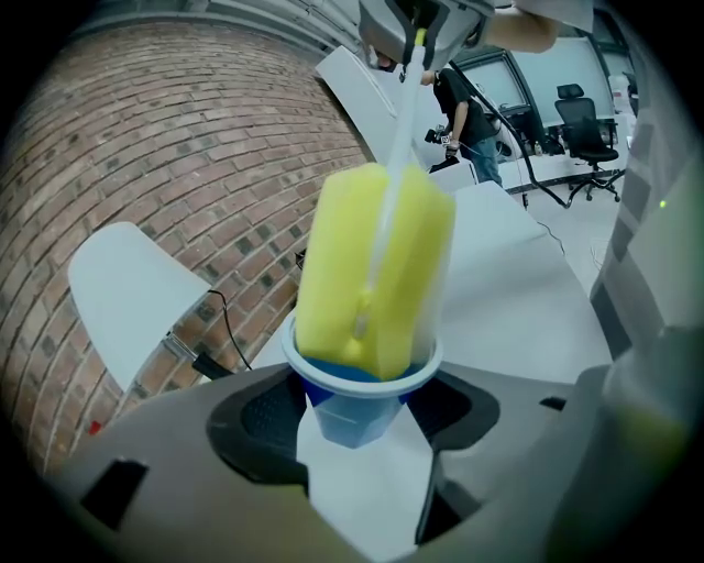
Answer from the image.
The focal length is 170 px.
[INFO] distance camera to the small blue cup: 4.5 centimeters
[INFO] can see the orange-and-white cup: false
